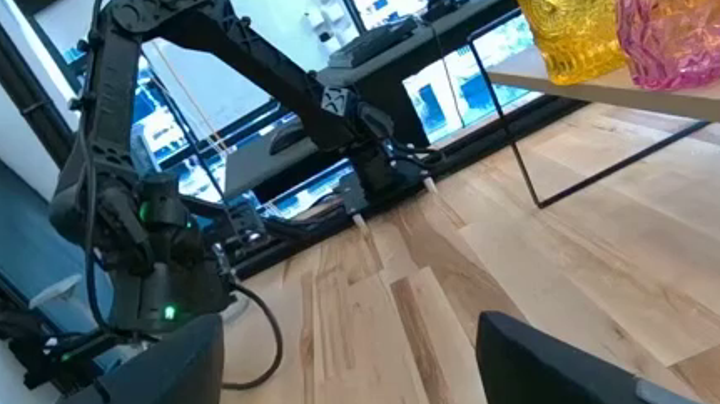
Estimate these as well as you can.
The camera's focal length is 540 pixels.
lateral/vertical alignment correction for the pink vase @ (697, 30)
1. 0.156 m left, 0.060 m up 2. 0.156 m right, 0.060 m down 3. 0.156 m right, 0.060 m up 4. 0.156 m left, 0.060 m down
3.
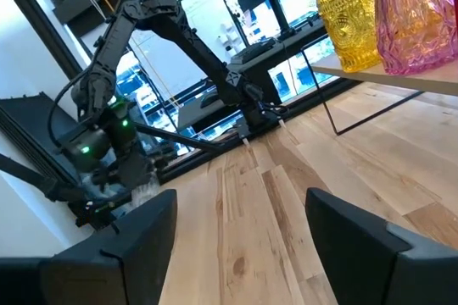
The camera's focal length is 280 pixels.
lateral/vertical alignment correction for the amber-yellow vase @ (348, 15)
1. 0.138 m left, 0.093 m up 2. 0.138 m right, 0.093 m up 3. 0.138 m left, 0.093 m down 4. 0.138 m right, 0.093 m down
2.
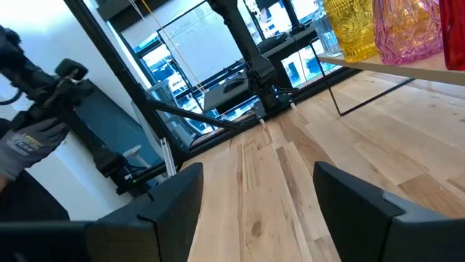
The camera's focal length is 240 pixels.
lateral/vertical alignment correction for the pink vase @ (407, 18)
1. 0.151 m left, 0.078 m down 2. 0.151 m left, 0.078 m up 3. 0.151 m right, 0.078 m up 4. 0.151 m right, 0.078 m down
3.
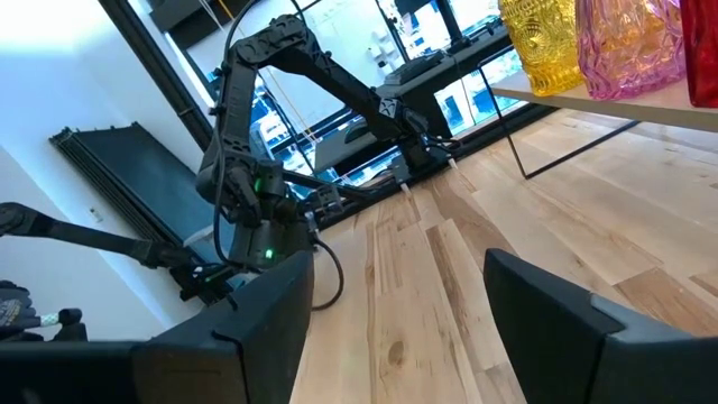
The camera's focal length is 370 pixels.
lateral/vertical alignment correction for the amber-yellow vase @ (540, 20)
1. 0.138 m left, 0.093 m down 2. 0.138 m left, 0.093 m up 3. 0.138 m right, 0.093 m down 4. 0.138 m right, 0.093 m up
4.
